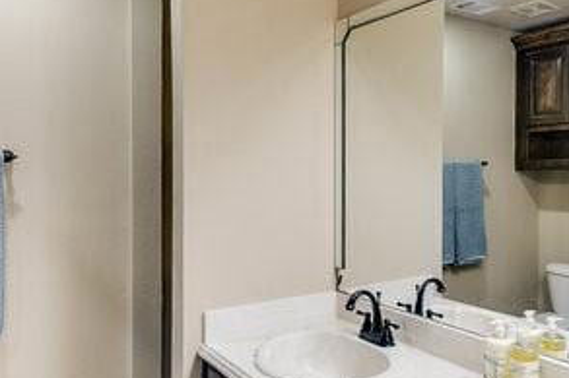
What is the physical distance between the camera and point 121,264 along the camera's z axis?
2.47 meters

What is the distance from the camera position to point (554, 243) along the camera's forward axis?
1.39 metres

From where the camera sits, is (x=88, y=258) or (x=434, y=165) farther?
(x=88, y=258)

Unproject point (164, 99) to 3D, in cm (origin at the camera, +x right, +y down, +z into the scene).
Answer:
(-49, -39, 253)

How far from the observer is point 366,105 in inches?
81.0

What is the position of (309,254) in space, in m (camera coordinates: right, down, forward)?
(0.11, 0.24, 2.10)

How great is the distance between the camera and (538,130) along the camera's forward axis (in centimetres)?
142

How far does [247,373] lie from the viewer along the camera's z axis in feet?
5.29

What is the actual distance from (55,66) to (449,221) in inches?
63.8

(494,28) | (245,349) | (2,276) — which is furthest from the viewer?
(2,276)

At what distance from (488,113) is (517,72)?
0.17m

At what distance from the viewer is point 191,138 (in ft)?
6.11

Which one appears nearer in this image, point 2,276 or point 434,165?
point 434,165

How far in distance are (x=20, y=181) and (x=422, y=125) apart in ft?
4.94

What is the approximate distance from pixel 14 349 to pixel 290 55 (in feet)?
4.88

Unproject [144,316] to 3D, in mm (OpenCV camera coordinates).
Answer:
(-552, 525, 2519)

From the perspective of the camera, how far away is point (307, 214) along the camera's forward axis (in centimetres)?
209

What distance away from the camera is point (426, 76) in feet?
5.94

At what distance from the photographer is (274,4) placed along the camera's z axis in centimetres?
199

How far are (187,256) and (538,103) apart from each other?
1.17 metres

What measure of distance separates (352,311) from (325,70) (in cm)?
90

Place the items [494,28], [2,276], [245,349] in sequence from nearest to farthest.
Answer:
[494,28]
[245,349]
[2,276]

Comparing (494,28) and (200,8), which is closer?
(494,28)
